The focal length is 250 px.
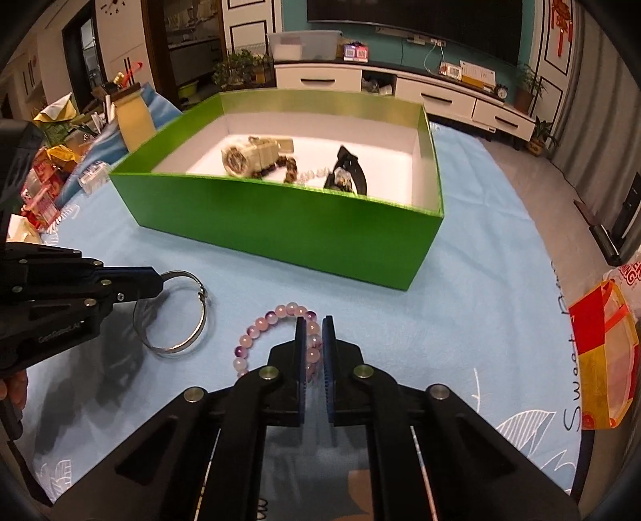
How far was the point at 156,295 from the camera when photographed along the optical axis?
0.497 feet

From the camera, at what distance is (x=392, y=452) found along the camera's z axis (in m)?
0.043

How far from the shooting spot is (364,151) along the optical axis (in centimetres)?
28.0

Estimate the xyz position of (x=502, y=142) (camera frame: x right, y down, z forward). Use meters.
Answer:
(1.582, -1.009, 1.466)

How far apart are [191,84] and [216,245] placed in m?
3.377

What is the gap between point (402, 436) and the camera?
4.8cm

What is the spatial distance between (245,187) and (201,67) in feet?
12.215

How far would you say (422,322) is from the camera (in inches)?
5.97

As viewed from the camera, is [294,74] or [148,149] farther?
[294,74]

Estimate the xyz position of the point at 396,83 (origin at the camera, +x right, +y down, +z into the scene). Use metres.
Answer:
(0.543, -1.199, 1.288)

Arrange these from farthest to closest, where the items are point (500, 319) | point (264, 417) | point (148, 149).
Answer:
point (148, 149), point (500, 319), point (264, 417)

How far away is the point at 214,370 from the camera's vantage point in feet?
0.437

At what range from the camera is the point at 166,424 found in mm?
49

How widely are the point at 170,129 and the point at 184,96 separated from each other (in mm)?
3130

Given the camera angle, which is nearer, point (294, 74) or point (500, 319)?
point (500, 319)

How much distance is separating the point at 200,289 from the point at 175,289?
0.026 metres

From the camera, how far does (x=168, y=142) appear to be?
0.224 metres
